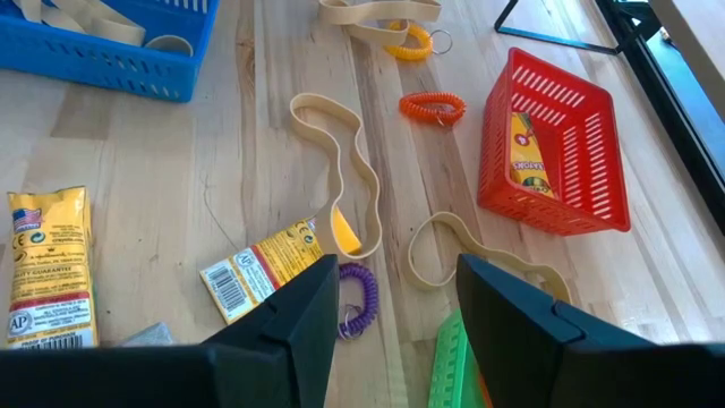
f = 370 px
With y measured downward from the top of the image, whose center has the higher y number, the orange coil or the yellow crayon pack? the yellow crayon pack
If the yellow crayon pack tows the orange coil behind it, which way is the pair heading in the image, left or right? left
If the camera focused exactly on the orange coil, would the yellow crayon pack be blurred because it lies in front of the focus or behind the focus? in front of the focus
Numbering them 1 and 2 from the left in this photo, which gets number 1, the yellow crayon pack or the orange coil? the yellow crayon pack
